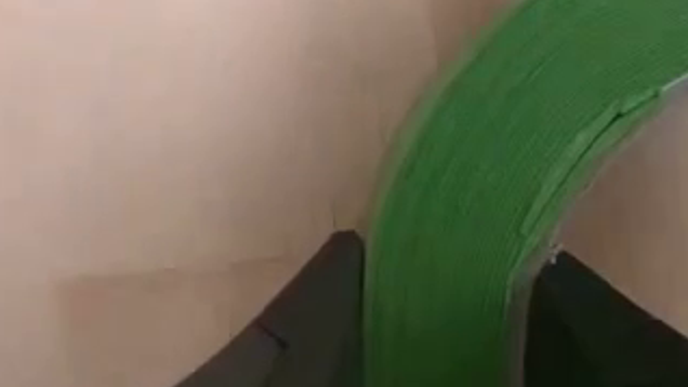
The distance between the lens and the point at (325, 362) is 0.067 m.
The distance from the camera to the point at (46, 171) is 0.114 m.
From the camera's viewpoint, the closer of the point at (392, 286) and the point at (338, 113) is the point at (392, 286).
